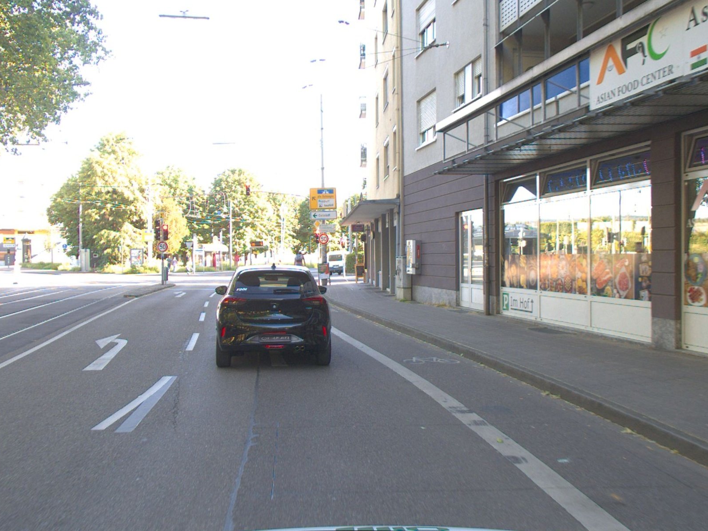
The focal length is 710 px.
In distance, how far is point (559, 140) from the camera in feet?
38.2

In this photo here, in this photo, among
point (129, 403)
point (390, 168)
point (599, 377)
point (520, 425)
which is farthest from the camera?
point (390, 168)

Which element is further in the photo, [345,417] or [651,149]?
[651,149]

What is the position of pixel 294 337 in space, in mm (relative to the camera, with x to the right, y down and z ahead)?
(-820, 943, 9788)

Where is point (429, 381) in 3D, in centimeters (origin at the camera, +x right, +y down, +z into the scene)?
(97, 143, 923)

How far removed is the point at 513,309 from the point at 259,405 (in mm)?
9524

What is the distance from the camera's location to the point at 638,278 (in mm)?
11363

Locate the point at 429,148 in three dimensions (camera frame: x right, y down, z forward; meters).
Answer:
(2.27, -3.38, 21.58)

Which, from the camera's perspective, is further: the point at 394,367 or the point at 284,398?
the point at 394,367

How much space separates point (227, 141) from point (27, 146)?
1106cm

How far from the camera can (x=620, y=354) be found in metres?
10.1

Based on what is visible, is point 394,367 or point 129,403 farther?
point 394,367

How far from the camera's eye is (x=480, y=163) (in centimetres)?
1446

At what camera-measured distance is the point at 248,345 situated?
9.89 meters

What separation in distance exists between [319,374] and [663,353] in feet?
15.8

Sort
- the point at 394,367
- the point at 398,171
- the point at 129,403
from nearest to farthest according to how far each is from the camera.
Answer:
the point at 129,403
the point at 394,367
the point at 398,171

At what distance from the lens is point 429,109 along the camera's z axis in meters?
21.8

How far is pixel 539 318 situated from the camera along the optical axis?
579 inches

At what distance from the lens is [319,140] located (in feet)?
136

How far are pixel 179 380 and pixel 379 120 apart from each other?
2597 centimetres

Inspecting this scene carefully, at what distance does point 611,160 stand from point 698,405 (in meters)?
6.57

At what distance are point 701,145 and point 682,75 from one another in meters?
2.43

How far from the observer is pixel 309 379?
931cm
